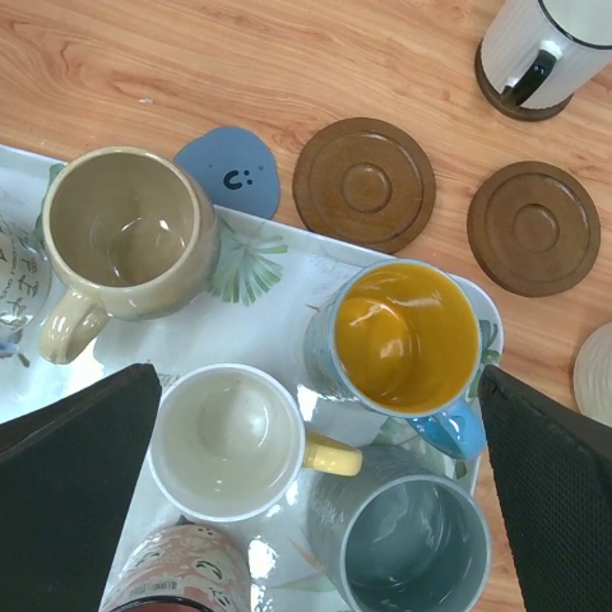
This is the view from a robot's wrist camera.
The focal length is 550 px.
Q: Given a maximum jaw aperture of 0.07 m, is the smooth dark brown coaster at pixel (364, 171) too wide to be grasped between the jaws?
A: yes
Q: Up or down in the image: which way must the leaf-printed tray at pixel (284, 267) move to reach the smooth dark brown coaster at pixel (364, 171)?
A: up
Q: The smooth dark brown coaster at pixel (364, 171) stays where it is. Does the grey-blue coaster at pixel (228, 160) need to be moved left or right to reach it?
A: right
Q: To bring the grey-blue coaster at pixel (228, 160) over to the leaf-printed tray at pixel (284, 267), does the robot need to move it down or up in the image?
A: down
